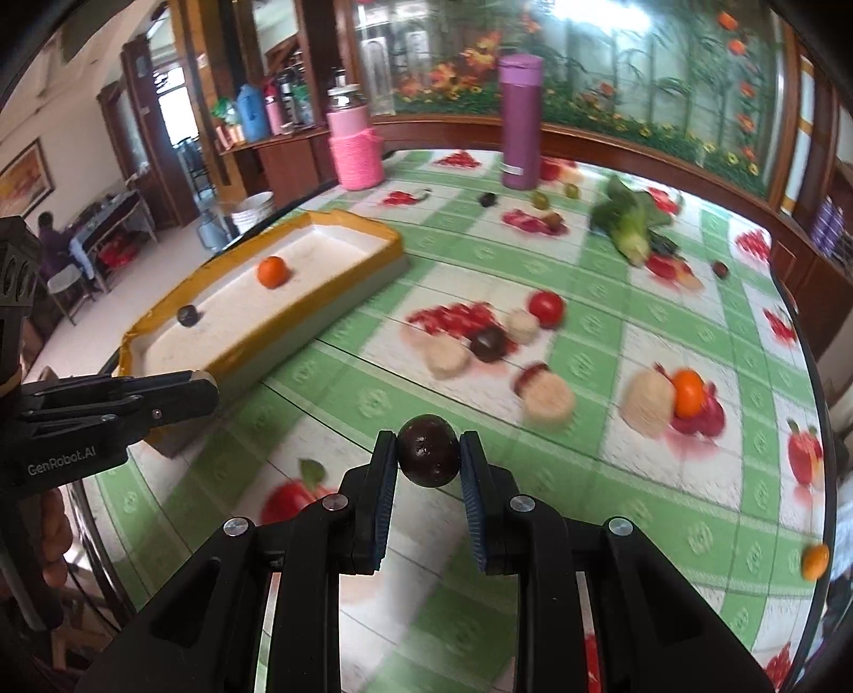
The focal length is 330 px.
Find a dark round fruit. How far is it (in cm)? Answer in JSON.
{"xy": [427, 443], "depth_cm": 11.0}
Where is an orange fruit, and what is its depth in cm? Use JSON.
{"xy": [688, 386], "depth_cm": 17.4}
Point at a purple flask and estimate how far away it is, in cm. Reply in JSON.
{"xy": [513, 87], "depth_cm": 32.8}
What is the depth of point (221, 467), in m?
0.197
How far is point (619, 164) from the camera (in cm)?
86.0
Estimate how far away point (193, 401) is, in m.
0.134
